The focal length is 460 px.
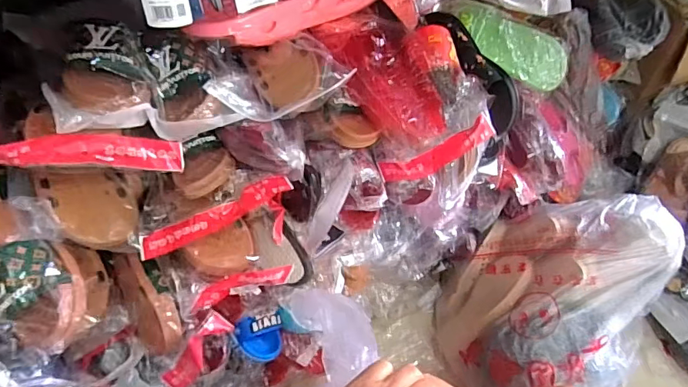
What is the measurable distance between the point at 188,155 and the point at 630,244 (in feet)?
2.333

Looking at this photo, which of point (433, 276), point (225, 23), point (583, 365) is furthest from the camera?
point (433, 276)

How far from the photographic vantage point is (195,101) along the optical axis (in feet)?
1.906

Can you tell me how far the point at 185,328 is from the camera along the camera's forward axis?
62.8 cm

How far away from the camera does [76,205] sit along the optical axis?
578 millimetres

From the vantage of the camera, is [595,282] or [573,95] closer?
[595,282]

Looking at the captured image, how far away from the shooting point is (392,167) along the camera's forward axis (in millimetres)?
687

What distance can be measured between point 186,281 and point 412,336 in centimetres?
49.2

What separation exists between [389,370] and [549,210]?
587mm

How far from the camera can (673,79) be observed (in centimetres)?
91.6

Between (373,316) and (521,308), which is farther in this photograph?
(373,316)

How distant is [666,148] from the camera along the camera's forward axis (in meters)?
0.888

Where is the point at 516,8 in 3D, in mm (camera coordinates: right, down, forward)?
(329, -354, 854)

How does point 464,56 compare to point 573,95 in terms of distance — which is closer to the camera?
point 464,56

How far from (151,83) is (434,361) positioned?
2.278 ft

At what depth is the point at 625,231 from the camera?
0.752m

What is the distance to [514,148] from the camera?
0.782m

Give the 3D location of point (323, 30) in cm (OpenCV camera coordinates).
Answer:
(-2.8, -23.5, 66.3)

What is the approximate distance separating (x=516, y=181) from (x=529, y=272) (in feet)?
0.536

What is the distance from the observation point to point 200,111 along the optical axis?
0.580 meters

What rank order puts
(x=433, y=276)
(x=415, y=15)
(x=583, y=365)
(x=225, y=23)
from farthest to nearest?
(x=433, y=276)
(x=415, y=15)
(x=583, y=365)
(x=225, y=23)

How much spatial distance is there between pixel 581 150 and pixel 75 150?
85.7 centimetres

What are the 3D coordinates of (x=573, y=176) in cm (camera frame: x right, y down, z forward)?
(45.3, -3.3, 88.2)
